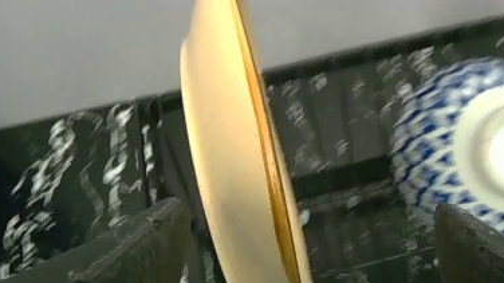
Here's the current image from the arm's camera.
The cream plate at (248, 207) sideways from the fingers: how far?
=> 2.0 cm left to line up with the cream plate at (248, 207).
